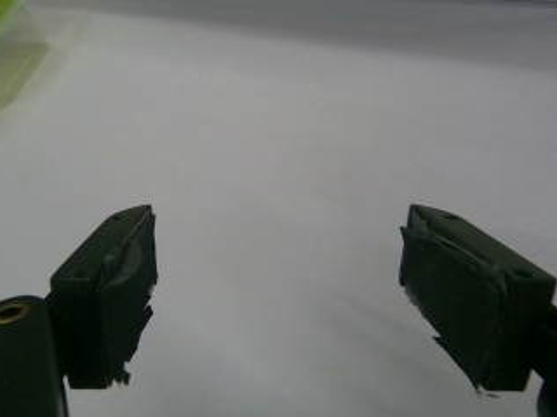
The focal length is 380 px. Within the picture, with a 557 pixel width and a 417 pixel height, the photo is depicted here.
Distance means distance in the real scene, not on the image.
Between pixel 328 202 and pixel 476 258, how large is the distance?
0.103 m

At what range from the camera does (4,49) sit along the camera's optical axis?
0.353 meters

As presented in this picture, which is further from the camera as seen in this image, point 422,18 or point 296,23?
point 296,23

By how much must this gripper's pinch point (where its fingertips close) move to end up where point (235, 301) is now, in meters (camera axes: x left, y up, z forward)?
(0.018, -0.034, 0.052)

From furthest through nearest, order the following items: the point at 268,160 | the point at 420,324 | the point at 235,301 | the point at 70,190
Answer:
1. the point at 70,190
2. the point at 268,160
3. the point at 235,301
4. the point at 420,324

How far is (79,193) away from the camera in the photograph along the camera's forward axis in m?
0.227

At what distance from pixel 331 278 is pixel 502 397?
0.227 feet

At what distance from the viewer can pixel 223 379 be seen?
0.491 ft

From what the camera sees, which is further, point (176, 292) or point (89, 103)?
point (89, 103)

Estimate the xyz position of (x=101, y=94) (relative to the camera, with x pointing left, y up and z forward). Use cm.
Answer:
(13.2, 8.5, 27.1)

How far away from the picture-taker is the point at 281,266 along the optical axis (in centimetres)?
16.7

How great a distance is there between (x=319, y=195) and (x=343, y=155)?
24 millimetres

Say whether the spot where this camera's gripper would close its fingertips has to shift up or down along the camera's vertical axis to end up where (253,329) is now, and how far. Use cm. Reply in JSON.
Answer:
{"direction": "down", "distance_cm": 4.4}

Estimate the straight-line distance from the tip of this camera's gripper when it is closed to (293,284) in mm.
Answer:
56

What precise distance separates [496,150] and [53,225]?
0.238 meters

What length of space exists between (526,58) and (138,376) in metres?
0.227

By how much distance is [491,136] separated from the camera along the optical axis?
17.0cm

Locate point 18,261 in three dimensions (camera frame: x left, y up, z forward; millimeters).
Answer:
(156, -32, 213)

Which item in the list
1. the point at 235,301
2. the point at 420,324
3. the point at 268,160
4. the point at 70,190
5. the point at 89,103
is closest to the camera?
the point at 420,324

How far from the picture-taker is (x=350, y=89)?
0.674ft

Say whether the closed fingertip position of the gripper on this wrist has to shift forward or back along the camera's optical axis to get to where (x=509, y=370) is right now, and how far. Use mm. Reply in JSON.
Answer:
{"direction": "back", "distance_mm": 41}

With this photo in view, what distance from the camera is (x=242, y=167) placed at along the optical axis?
20.0 centimetres

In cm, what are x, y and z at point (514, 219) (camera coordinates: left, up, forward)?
(-8.9, -0.4, 15.1)

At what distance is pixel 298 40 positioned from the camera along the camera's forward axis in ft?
0.776

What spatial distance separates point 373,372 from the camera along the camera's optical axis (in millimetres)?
138

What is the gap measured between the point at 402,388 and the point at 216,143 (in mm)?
150
